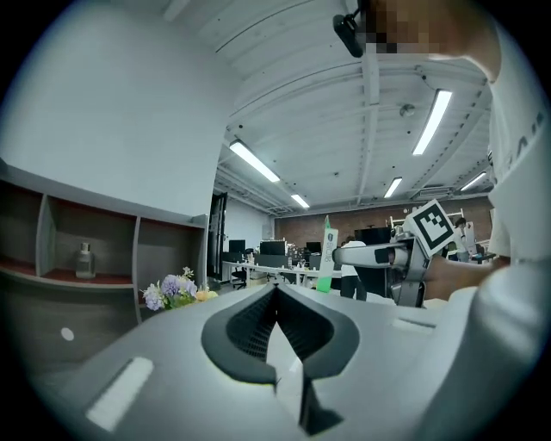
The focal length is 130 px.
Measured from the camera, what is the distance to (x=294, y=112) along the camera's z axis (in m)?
1.417

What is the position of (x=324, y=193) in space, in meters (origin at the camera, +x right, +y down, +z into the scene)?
(1.625, -0.881, 3.988)

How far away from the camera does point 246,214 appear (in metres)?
4.524

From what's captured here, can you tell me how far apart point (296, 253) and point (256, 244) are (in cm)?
255.4

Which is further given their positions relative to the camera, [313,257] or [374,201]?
[374,201]

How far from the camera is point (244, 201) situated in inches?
160.57

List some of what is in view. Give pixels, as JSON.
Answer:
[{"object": "box", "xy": [326, 258]}]

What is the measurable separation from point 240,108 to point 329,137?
1406 millimetres

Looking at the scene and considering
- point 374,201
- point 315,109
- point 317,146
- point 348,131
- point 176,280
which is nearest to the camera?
point 176,280

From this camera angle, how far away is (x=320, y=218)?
479.7 centimetres

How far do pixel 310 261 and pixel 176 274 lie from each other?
207.0 centimetres

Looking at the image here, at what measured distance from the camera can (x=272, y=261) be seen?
252.3cm

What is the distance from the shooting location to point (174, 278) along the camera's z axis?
0.293m

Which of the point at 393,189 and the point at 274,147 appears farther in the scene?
the point at 393,189

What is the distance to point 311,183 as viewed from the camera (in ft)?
11.144

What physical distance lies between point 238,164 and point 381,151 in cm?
288.7

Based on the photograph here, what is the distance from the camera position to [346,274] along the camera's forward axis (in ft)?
5.123

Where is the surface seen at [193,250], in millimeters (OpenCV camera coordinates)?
(-355, 131, 514)
